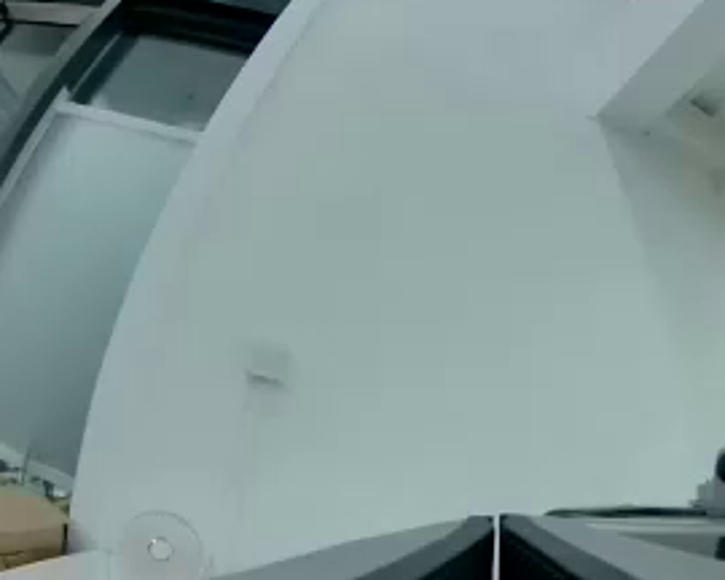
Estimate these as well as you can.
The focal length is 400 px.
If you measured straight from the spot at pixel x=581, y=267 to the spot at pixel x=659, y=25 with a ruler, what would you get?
88.5 cm
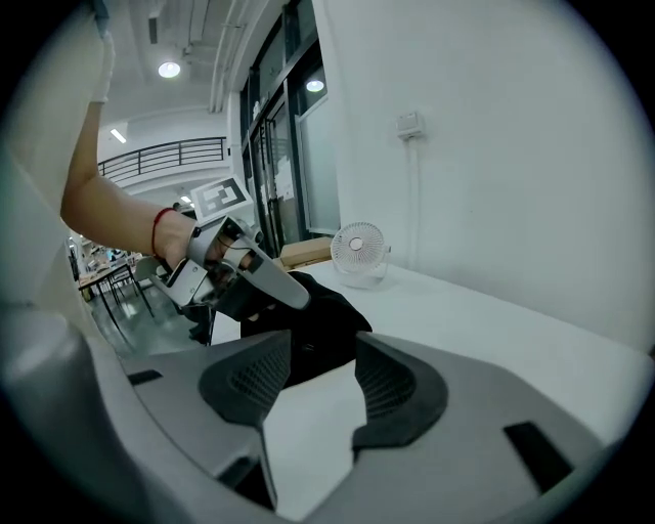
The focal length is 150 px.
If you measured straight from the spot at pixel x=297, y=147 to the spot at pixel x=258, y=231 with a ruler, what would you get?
174.1 cm
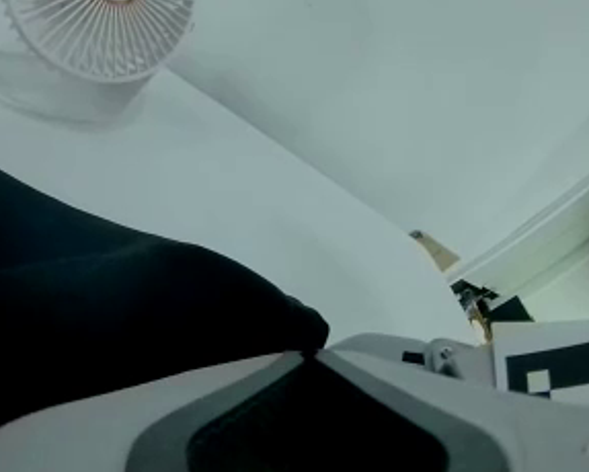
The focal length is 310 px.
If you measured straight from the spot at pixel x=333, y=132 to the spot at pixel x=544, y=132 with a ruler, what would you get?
80.8 cm
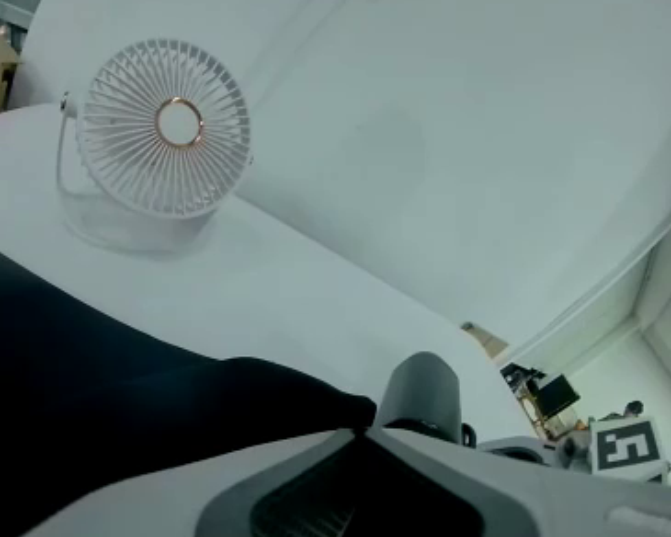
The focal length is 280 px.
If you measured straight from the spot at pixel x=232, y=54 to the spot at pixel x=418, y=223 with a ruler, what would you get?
50.8 cm
